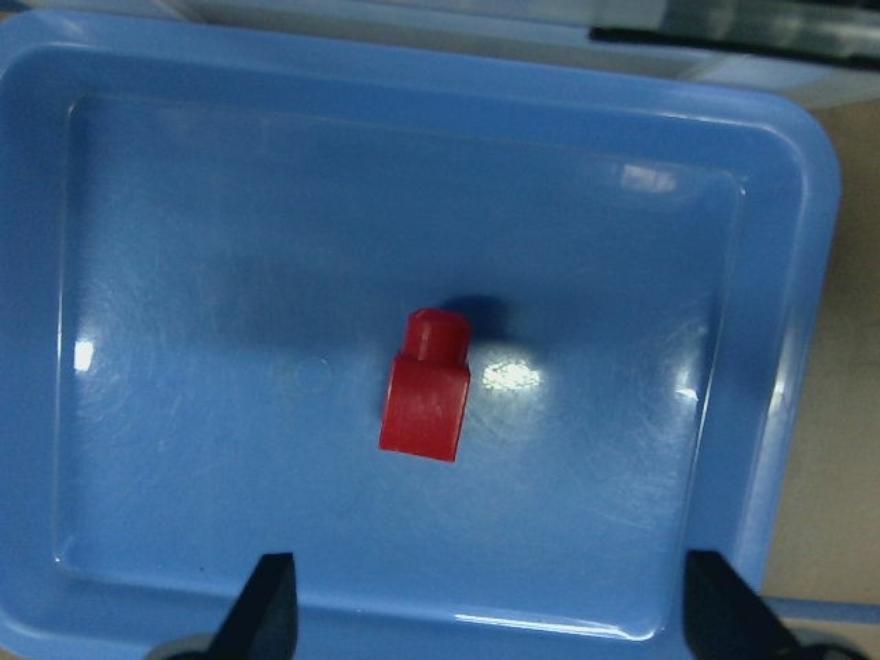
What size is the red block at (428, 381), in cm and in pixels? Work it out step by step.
Physical span: about 5.8 cm
Edges: (416, 454), (441, 310)
Span in pixels = sqrt((441 - 416)^2 + (454 - 310)^2) = 146 px
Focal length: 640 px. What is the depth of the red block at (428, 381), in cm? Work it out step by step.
Distance = focal length * physical span / span in pixels = 640 * 5.8 / 146 = 25.4 cm
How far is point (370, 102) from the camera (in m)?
0.249
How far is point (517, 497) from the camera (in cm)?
28.9
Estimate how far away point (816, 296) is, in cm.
24.6
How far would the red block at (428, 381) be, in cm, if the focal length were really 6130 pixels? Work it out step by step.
Distance = focal length * physical span / span in pixels = 6130 * 5.8 / 146 = 243.5 cm
